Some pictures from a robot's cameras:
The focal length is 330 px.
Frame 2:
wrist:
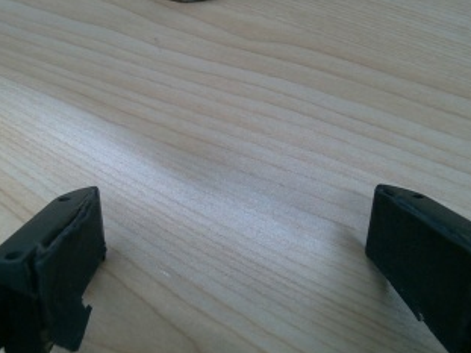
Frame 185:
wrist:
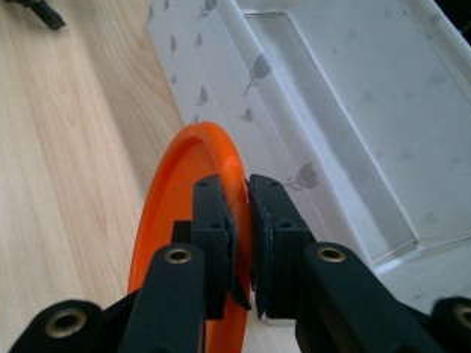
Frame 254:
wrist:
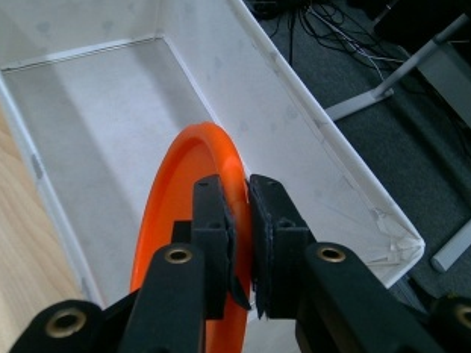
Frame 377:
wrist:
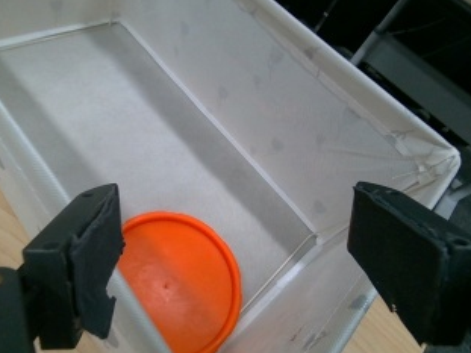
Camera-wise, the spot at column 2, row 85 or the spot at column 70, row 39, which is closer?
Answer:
spot at column 2, row 85
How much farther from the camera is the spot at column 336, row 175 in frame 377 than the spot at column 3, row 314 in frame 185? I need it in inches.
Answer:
3.3
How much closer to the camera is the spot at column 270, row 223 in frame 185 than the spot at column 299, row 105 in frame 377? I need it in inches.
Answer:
11.3
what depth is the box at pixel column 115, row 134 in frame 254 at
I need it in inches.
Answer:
18.0
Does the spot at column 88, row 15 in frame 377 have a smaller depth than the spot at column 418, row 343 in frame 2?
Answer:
No
